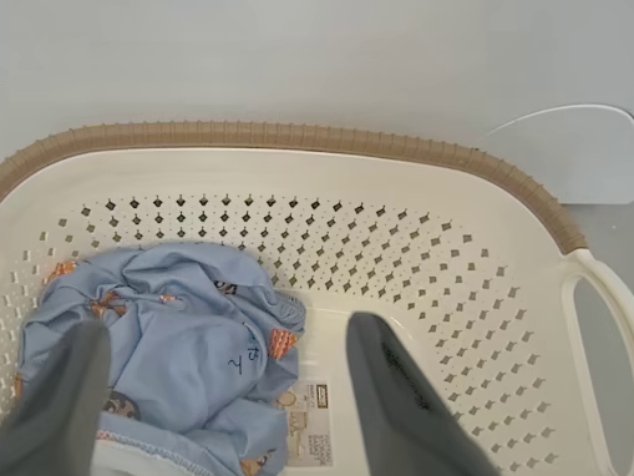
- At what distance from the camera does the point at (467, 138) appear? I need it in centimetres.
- ~35.8cm
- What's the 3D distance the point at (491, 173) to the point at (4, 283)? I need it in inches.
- ~9.2in
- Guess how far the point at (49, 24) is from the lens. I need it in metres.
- ~0.234m
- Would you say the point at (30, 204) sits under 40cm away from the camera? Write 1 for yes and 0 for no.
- 1
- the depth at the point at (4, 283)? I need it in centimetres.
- ~26.4cm
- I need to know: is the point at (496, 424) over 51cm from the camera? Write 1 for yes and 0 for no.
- 0
